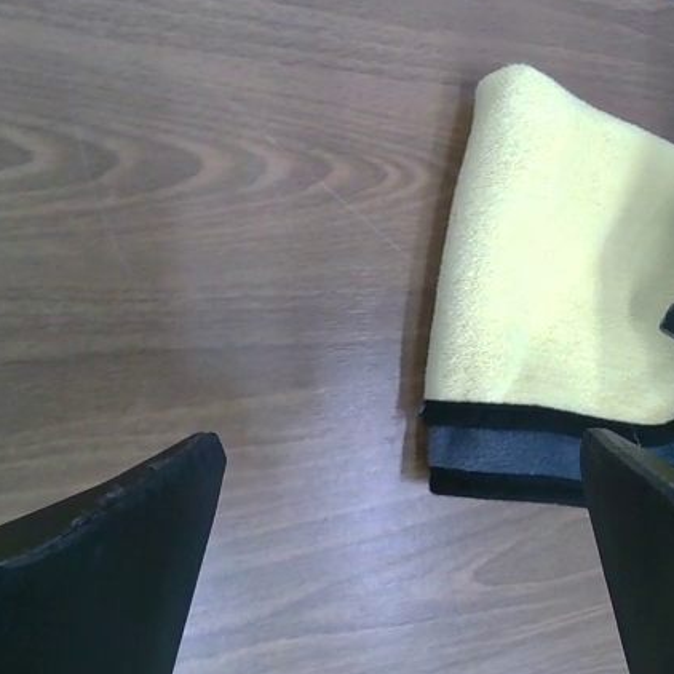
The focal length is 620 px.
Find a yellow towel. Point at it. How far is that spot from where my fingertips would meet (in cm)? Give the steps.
Where the fingertips would meet: pixel (397, 437), depth ≈ 14.9 cm
Yellow towel: pixel (586, 222), depth ≈ 25.5 cm
Ahead = object depth - fingertip depth = 25.5 - 14.9 = 10.6 cm
Right of the fingertips ≈ 7.7 cm
Down from the fingertips ≈ -7.5 cm
Straight-line distance = √(ahead² + right² + down²) = √(10.6² + 7.7² + (-7.5)²) = 15.1 cm
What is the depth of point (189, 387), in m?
0.207
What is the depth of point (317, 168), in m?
0.223
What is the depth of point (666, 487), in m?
0.103
